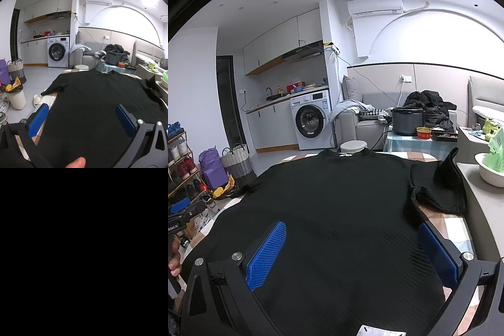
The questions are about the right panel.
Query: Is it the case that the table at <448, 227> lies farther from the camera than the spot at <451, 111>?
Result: No.
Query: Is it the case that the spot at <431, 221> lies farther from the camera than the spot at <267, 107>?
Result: No.
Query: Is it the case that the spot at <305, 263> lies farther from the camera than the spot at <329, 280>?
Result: Yes.
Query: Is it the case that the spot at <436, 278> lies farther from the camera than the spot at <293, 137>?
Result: No.
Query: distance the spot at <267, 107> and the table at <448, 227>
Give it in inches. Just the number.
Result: 126
